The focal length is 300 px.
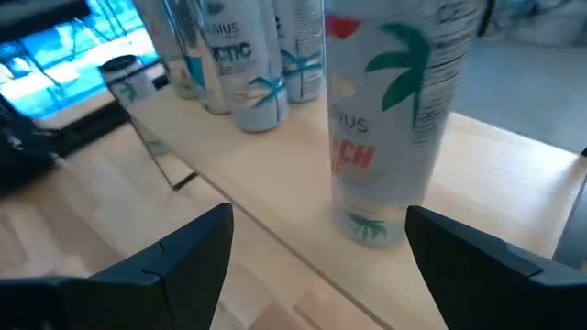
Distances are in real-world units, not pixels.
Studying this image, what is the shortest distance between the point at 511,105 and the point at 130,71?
6.654 feet

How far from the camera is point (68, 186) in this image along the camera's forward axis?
0.481 m

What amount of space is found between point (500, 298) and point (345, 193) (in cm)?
10.4

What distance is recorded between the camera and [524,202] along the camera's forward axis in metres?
0.204

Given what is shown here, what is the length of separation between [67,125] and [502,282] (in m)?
0.720

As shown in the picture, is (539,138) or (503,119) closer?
(539,138)

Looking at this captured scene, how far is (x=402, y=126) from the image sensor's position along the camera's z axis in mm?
121

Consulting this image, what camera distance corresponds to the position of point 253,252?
0.362 meters

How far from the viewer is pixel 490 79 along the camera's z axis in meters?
1.966

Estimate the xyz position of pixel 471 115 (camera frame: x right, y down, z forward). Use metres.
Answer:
(1.012, -0.287, 1.735)

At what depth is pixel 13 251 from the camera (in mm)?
402

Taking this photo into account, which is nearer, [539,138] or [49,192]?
[49,192]

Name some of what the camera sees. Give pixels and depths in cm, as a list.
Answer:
- can (390, 119): 12.0 cm

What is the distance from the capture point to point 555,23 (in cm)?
236.9

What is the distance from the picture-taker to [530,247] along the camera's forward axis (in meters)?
0.181

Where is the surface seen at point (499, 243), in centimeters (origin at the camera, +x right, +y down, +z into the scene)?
(5.0, 2.0, 7.4)

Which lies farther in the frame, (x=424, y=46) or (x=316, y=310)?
(x=316, y=310)

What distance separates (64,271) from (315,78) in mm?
389
